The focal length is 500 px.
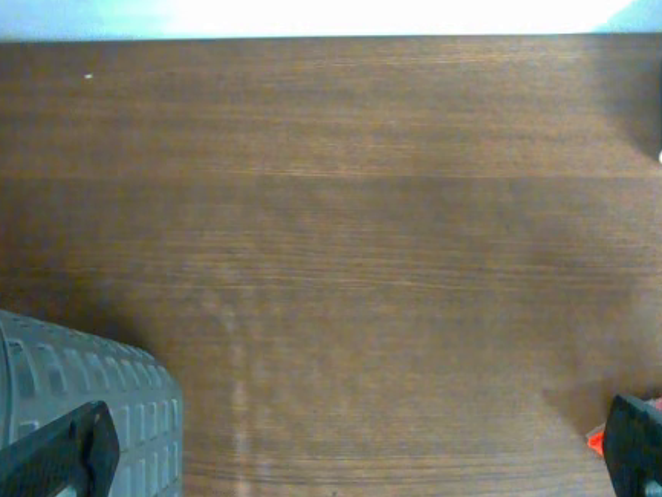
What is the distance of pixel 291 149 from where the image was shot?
0.482 metres

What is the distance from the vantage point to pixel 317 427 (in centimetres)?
42.2

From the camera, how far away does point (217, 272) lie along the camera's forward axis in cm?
46.2

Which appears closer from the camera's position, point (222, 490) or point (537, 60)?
point (222, 490)

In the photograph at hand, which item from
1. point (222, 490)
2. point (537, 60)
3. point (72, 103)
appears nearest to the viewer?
point (222, 490)

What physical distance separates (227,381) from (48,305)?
18.5cm

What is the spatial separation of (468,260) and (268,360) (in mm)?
198

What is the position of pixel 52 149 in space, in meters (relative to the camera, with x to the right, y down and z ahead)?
(-0.275, -0.099, 0.509)

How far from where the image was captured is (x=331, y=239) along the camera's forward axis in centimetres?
45.8

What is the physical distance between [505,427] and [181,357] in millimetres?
286

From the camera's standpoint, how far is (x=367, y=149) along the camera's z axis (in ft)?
1.553

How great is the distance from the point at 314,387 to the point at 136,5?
1.298 ft

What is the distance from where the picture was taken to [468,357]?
16.56 inches

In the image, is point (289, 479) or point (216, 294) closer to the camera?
point (289, 479)

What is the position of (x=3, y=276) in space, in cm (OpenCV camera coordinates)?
(-30.7, 2.6, 48.5)

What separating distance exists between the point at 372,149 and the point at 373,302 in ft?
0.478

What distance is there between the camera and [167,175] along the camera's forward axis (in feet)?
1.606

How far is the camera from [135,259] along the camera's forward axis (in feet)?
1.556

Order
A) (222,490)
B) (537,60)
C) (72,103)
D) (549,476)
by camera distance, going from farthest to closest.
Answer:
1. (72,103)
2. (537,60)
3. (222,490)
4. (549,476)

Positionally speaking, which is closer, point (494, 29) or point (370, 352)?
point (370, 352)

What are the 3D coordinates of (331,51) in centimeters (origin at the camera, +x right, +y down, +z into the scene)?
(0.1, -19.8, 50.0)

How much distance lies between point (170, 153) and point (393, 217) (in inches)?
8.92

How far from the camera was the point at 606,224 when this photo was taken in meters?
0.432
